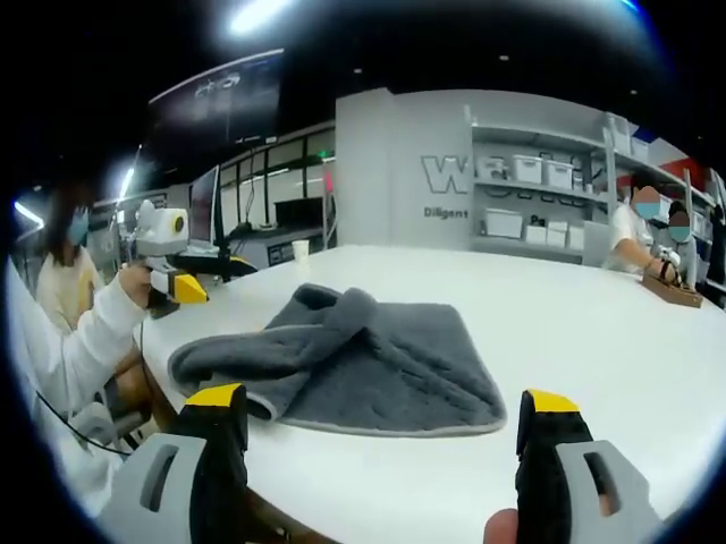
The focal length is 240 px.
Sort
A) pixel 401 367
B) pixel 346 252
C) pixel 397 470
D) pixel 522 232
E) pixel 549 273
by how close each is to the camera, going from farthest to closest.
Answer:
pixel 522 232 → pixel 346 252 → pixel 549 273 → pixel 401 367 → pixel 397 470

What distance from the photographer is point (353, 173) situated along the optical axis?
9.218 feet

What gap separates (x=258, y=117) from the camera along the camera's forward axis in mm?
510

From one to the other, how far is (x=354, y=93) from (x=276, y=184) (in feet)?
7.631

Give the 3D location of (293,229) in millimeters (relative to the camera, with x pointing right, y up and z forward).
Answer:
(-1011, 655, 2764)

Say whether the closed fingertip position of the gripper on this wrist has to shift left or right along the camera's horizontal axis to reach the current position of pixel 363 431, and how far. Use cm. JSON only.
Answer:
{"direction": "left", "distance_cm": 2.4}

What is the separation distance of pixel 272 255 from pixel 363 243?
120.4cm

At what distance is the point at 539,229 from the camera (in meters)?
2.004

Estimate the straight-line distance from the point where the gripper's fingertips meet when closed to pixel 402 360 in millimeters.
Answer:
186

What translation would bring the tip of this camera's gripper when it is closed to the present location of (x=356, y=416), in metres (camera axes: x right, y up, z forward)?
(-0.031, -0.083, 0.094)

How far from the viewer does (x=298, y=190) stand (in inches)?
150.95

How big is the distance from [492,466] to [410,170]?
9.767ft

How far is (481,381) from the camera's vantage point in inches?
10.11

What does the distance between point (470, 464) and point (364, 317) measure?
0.722 ft

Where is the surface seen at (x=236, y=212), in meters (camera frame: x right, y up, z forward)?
(-3.192, 1.617, 4.657)

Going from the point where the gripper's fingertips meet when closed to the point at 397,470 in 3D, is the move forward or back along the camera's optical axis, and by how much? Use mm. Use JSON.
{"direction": "forward", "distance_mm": 32}

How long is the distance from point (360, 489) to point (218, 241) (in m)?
0.867

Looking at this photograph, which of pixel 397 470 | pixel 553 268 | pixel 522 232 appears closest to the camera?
pixel 397 470

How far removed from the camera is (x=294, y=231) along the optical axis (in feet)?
8.584

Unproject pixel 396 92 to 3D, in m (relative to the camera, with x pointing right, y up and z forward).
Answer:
(0.266, 2.489, 2.391)

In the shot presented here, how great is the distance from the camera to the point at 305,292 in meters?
0.476

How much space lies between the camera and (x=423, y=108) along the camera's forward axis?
236.4 cm

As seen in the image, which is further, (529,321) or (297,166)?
(297,166)

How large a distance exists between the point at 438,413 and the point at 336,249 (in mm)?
1088

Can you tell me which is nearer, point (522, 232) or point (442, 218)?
point (522, 232)

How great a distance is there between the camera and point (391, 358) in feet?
1.020

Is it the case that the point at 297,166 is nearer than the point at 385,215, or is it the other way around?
the point at 385,215
